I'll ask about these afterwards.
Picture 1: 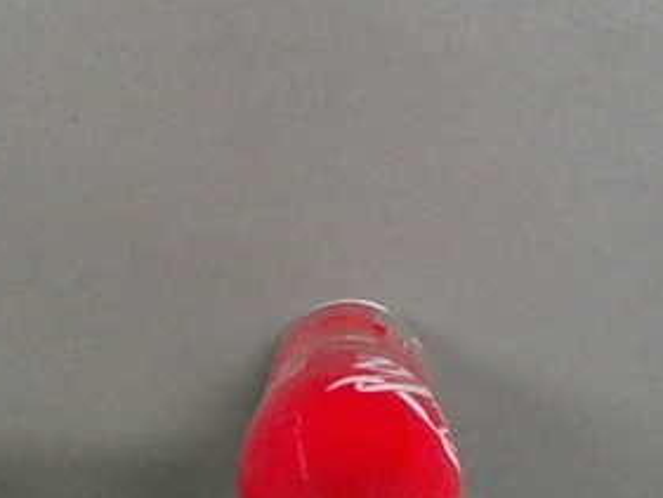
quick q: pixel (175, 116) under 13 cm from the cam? nope
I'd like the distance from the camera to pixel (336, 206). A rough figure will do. around 31 cm
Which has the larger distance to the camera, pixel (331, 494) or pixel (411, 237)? pixel (411, 237)
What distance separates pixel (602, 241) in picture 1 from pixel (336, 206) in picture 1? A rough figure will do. around 9 cm
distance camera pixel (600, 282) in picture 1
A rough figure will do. around 32 cm
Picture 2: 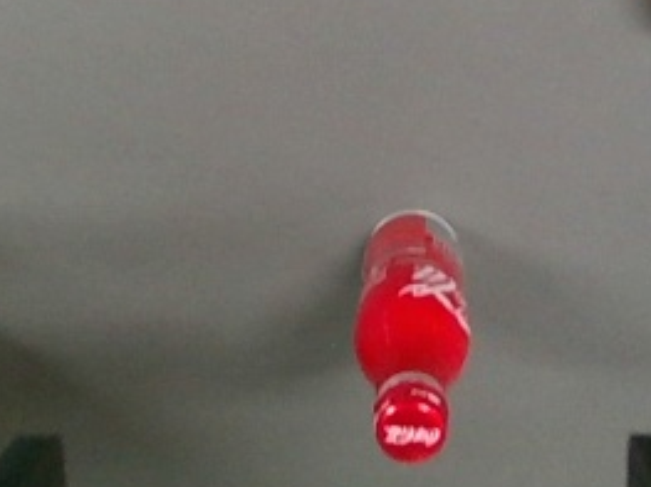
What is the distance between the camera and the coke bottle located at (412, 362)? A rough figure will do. around 40 cm
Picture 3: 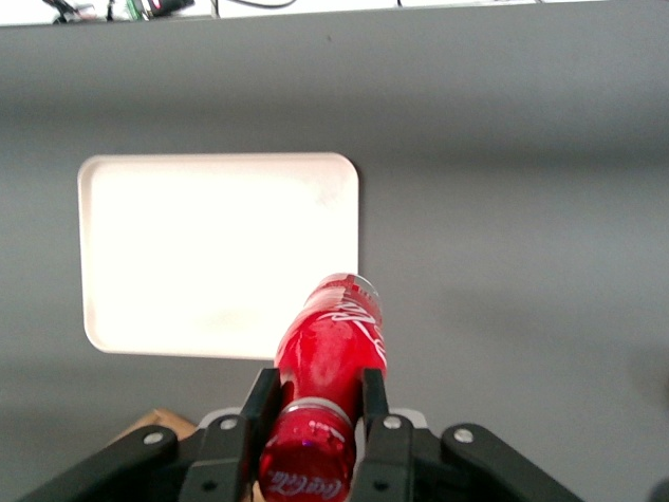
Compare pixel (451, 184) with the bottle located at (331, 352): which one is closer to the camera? the bottle located at (331, 352)
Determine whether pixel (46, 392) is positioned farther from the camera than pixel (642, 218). yep
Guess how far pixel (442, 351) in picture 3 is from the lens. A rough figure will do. around 53 cm
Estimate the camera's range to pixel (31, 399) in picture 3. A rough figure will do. around 59 cm
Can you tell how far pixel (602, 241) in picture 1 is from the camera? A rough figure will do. around 32 cm
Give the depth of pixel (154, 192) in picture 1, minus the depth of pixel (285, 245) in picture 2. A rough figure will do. -22 cm
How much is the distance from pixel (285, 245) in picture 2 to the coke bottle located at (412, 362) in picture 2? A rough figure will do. around 15 cm
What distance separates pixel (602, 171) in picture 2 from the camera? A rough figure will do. around 51 cm
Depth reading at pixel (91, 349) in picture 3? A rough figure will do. around 57 cm
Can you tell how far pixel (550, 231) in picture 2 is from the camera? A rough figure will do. around 52 cm
